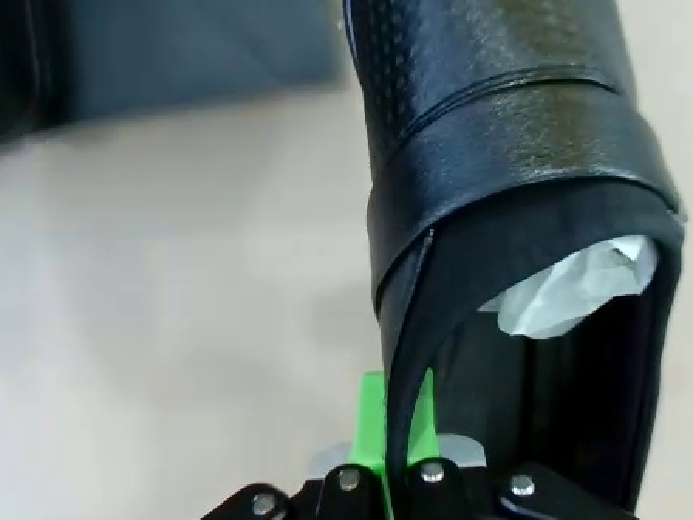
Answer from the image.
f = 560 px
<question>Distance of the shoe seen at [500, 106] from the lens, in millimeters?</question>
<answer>About 104 millimeters.</answer>
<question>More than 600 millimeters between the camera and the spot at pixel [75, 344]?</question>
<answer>No.</answer>
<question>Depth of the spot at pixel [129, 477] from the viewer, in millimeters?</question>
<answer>About 356 millimeters.</answer>
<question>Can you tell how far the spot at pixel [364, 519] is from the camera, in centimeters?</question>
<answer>About 9.3 centimeters.</answer>
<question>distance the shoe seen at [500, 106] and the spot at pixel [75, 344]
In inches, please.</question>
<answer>About 13.2 inches.</answer>
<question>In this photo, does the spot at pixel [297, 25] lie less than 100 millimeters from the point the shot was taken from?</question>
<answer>No.</answer>
